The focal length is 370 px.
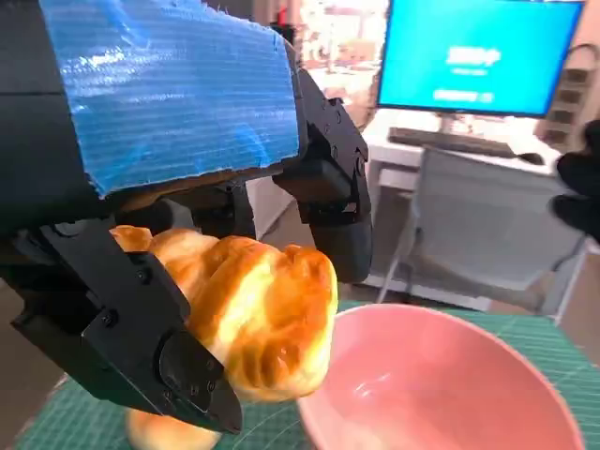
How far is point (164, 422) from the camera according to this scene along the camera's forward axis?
0.277m

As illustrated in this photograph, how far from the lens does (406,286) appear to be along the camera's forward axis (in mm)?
1761

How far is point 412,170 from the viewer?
1296mm

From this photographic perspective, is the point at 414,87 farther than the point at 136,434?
Yes

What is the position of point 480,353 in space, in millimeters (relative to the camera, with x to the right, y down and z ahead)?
(168, 117, 338)

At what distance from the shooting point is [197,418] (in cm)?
9.1

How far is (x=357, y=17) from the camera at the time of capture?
256.7cm

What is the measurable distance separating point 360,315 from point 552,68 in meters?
1.335

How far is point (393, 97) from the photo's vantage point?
1.368m

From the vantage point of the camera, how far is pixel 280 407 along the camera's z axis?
35.1 cm

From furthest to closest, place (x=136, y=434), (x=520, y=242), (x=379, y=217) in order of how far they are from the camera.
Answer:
1. (x=379, y=217)
2. (x=520, y=242)
3. (x=136, y=434)

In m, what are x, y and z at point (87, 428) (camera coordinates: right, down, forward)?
(-0.179, 0.171, 0.309)

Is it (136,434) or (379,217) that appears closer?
(136,434)

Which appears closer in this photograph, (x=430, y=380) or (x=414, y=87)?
(x=430, y=380)

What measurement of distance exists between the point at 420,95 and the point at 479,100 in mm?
208

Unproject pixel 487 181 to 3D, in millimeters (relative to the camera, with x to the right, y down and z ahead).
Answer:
(548, -133, 1059)

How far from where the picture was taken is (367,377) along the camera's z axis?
353 millimetres

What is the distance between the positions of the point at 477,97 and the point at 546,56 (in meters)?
0.231

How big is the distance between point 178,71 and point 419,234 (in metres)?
1.234

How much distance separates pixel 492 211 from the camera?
3.588 ft

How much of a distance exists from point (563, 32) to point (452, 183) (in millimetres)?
632

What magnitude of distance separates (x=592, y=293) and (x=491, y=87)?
4.433 ft

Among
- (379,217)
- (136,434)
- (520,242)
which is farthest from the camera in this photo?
(379,217)
